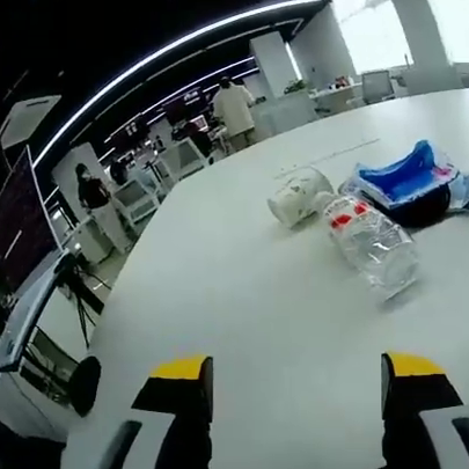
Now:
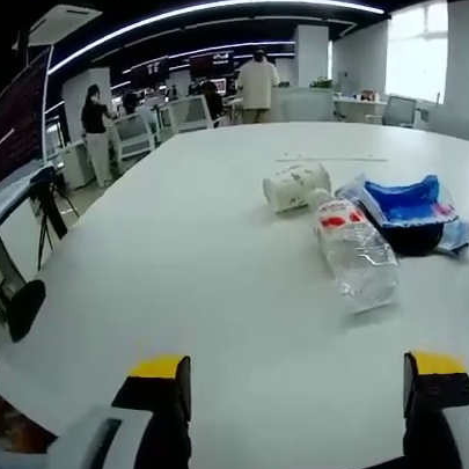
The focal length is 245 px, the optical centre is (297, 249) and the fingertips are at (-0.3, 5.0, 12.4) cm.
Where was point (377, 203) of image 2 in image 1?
[377, 188]
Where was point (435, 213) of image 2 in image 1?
[437, 177]
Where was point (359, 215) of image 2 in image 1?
[364, 206]
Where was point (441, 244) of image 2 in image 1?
[452, 205]
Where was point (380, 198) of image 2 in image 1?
[379, 182]
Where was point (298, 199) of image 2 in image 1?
[304, 209]
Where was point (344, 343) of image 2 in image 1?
[381, 331]
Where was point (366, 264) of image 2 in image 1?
[382, 251]
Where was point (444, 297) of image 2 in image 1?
[467, 256]
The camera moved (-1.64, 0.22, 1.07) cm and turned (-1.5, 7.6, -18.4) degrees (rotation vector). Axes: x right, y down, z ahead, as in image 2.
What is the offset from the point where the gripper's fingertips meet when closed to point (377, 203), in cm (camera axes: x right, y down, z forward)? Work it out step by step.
In image 1: (377, 188)
Lens distortion: too large to triangulate
Depth: about 28.1 cm
Right of the camera: about 9.7 cm
Down from the camera: about -5.6 cm
From the fingertips = (right, down, depth) - fingertips = (9.7, -5.6, 28.1) - (-0.3, 5.0, 12.4) = (10.0, -10.6, 15.7) cm
Would the fingertips close on that exact spot? no
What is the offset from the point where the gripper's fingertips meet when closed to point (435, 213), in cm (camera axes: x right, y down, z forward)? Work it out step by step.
In image 1: (437, 177)
Lens distortion: too large to triangulate
Depth: about 28.9 cm
Right of the camera: about 18.7 cm
Down from the camera: about -4.9 cm
From the fingertips = (right, down, depth) - fingertips = (18.7, -4.9, 28.9) - (-0.3, 5.0, 12.4) = (19.0, -9.9, 16.5) cm
Would the fingertips close on that exact spot? no
